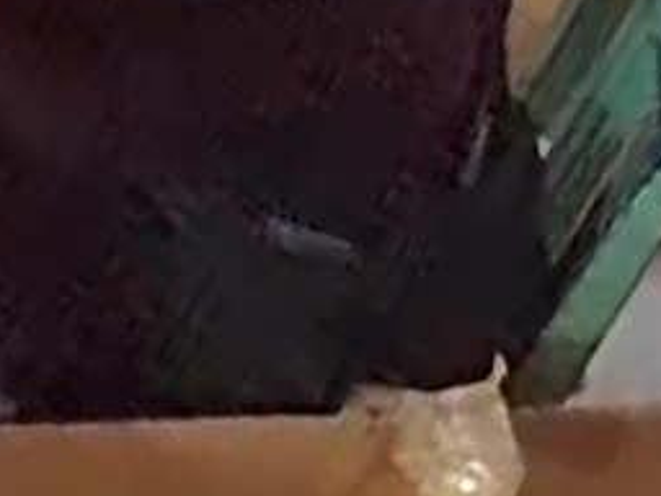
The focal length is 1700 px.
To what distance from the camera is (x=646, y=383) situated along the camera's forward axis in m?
1.591

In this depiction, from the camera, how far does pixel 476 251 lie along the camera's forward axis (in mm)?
849

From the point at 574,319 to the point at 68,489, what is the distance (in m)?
0.278

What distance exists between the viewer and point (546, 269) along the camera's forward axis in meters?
0.838

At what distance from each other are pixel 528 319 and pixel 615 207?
0.079 m

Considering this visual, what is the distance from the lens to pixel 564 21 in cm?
94.7

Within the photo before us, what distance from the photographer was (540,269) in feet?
2.749

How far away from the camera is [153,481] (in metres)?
0.714

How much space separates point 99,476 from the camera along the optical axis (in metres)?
0.705

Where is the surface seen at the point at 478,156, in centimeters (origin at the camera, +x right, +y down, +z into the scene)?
(6.9, -4.3, 81.0)

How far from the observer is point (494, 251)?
2.765 feet

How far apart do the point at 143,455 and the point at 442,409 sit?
13.7 cm

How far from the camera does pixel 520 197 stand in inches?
32.27

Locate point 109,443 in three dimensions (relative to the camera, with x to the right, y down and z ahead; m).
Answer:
(-0.090, 0.080, 0.693)

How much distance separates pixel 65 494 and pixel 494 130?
0.258 metres

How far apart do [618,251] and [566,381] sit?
7.8cm

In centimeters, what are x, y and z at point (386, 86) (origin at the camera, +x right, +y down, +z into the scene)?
(2.5, -7.5, 79.2)
